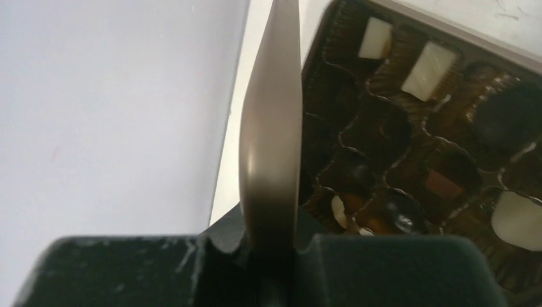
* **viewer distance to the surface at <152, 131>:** 0.377m
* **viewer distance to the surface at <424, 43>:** 0.156m
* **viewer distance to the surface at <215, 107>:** 0.413m
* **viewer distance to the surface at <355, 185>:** 0.205m
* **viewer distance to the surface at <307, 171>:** 0.235m
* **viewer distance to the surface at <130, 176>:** 0.403m
